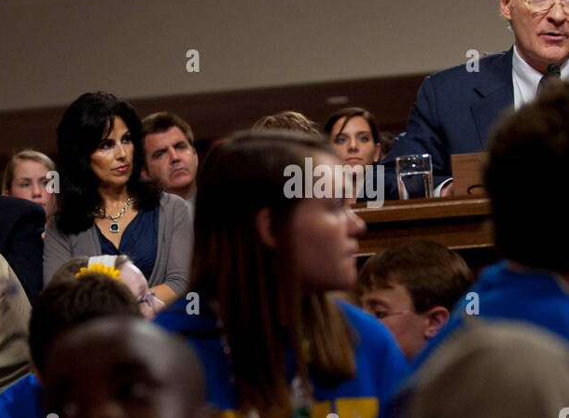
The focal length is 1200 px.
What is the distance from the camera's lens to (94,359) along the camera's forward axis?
1.15m

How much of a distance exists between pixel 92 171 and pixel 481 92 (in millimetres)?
1082

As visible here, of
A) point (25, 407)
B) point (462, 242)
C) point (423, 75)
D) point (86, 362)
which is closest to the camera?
point (86, 362)

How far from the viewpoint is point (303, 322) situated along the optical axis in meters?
1.71

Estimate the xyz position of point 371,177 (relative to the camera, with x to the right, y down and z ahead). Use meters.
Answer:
(0.22, -0.08, 3.00)

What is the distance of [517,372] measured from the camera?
803mm

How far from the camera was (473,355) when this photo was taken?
823 millimetres

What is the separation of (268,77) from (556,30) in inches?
145

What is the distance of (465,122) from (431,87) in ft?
0.46

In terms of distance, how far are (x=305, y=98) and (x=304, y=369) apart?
5.30 m

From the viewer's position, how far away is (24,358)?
8.69 feet

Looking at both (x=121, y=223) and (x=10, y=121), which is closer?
(x=121, y=223)

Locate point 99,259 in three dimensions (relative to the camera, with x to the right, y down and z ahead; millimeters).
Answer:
(-423, 116, 2768)

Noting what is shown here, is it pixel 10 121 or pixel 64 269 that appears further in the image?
pixel 10 121

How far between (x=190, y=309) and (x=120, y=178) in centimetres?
163

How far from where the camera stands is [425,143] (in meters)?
3.16

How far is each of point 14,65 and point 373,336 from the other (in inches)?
206

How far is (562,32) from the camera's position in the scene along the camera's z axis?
2973mm

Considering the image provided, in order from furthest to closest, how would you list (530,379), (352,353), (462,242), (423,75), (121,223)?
(423,75) → (121,223) → (462,242) → (352,353) → (530,379)

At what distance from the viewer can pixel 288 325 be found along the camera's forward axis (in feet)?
5.56

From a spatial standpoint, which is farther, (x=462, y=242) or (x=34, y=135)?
(x=34, y=135)

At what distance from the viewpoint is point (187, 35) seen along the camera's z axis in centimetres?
660

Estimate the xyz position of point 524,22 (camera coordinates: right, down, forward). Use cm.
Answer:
(60, -47, 301)
